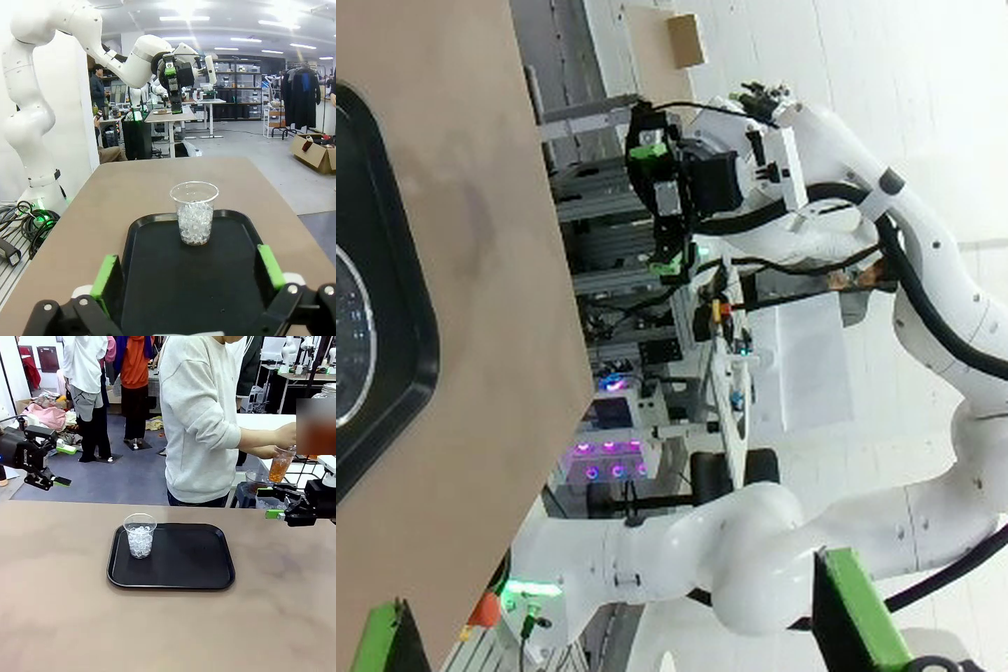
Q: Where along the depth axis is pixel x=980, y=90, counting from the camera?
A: About 385.3 centimetres
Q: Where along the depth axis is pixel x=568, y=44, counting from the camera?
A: About 409.7 centimetres
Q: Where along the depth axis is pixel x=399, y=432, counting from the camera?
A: About 52.7 centimetres
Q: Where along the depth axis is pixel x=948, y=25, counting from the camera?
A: About 373.6 centimetres
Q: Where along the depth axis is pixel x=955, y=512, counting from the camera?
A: About 80.8 centimetres
